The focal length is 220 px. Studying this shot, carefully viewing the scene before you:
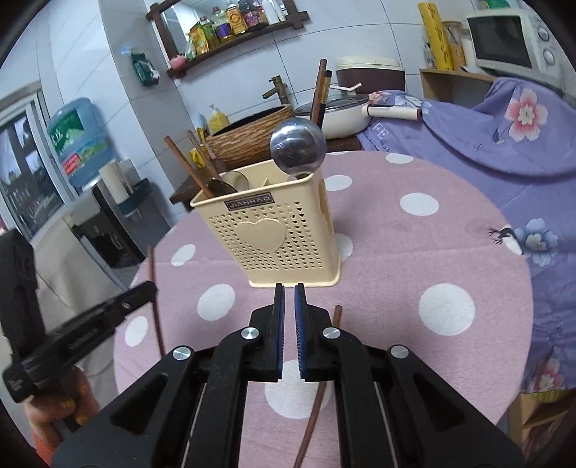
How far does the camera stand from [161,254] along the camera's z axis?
0.492 metres

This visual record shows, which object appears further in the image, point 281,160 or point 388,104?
point 388,104

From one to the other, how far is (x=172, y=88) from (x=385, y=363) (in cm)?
135.2

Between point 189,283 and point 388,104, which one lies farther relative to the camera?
point 388,104

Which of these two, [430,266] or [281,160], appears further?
[430,266]

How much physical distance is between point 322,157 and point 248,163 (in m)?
0.676

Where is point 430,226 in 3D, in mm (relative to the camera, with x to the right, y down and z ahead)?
(218, -9, 288)

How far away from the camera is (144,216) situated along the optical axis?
0.879 metres

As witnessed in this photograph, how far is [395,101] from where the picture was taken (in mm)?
557

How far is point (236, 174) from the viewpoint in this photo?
26.7 cm

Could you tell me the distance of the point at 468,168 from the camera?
0.440 metres

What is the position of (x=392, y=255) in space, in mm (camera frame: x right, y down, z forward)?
(143, 31, 277)

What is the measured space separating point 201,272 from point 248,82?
99.6cm

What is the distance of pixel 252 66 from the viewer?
0.868 m

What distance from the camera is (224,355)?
62mm

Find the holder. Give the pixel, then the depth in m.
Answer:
(277,245), 0.245 m

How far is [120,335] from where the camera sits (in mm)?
314

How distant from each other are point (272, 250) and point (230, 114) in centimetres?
106.4
